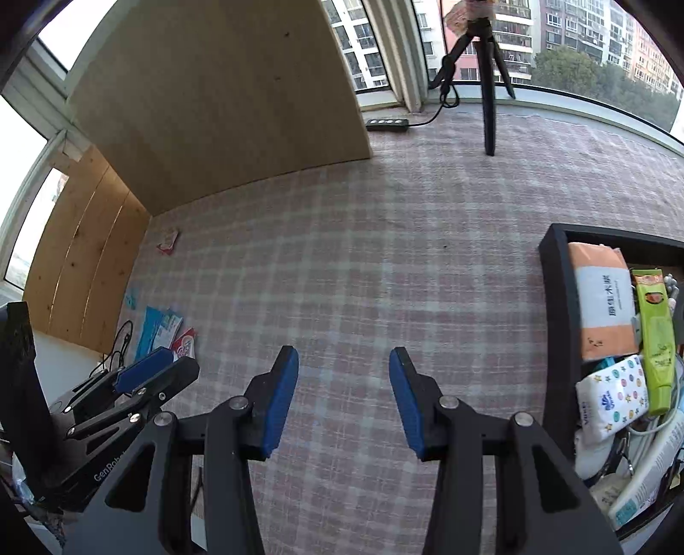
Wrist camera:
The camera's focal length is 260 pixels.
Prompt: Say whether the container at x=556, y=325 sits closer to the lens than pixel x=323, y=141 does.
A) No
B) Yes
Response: B)

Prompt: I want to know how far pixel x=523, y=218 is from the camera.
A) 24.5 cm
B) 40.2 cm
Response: A)

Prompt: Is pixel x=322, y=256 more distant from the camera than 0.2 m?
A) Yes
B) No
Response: A)

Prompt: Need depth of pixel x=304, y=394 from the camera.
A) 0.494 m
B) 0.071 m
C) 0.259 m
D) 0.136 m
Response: C)

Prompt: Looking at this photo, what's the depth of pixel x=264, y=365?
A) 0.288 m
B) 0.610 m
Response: A)

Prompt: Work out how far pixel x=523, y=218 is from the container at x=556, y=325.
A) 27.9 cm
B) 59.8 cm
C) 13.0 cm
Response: C)

